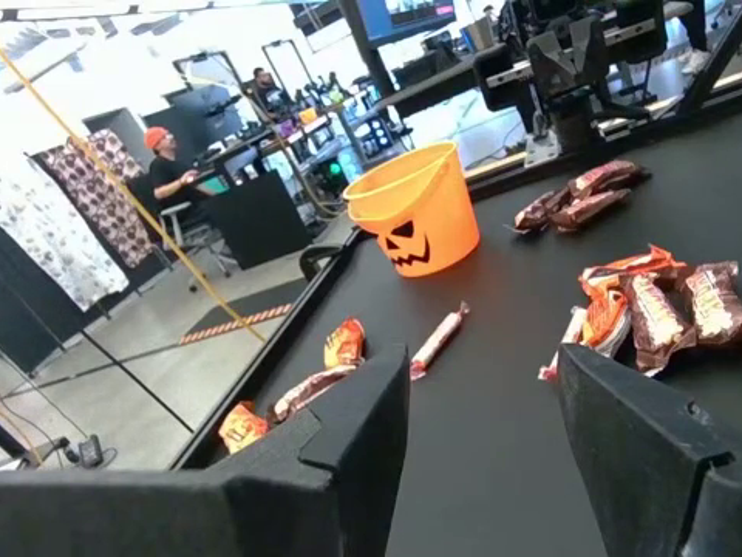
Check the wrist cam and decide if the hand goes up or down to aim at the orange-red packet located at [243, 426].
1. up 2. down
2. down
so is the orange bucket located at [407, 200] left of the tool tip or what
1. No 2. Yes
2. Yes
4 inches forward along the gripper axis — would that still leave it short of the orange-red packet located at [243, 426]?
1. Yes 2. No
1. Yes
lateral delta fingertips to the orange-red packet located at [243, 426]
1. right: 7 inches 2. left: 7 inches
2. left: 7 inches
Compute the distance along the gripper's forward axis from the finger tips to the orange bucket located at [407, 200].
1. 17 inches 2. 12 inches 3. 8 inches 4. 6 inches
1. 17 inches
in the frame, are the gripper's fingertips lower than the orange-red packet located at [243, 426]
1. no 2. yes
1. no
